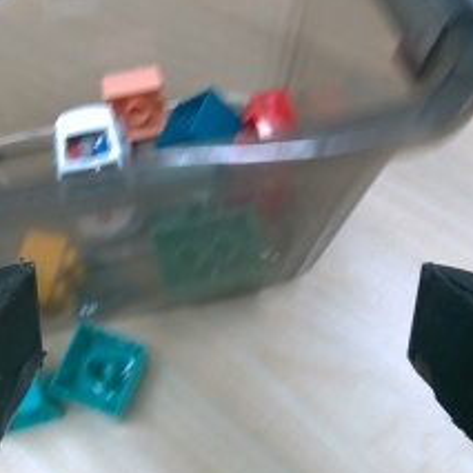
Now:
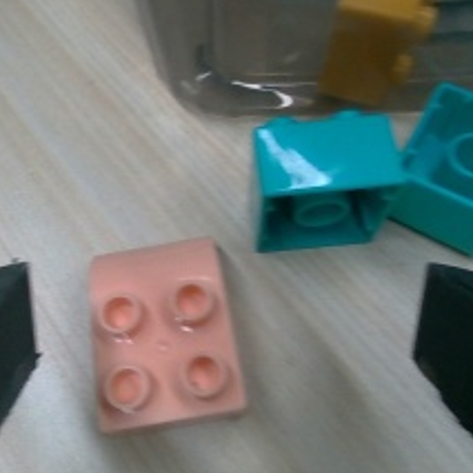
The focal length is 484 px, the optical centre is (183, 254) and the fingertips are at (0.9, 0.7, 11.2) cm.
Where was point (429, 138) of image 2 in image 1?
[72, 363]
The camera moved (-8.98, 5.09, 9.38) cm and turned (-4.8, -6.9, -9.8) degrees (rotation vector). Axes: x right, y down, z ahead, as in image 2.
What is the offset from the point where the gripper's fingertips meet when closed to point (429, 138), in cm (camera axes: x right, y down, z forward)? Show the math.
Same point in image 1: (72, 363)
Lens distortion: small
Without the rotation = (72, 363) rotated by (4.8, 6.9, 9.8) degrees = (120, 305)
Shift in x = 120 - 429 = -309 px
Pixels from centre = 120 - 183 = -63 px
Depth = (focal length * move right - pixels from centre * move ahead) / shift = (484 * (-8.98) - (-63) * 9.38) / (-309) = (-4346.32 - (-590.94)) / (-309) = -3755.38 / (-309) = 12.2 cm
Right of the camera = (x - centre x) * depth / focal length = (429 - 183) * 12.2 / 484 = 6.2 cm
Down from the camera = (y - centre y) * depth / focal length = (138 - 254) * 12.2 / 484 = -2.9 cm
From the fingertips = (right, down, depth) - fingertips = (6.2, -2.9, 12.2) - (0.9, 0.7, 11.2) = (5.3, -3.6, 1.0) cm
Is that point where the fingertips would close? no
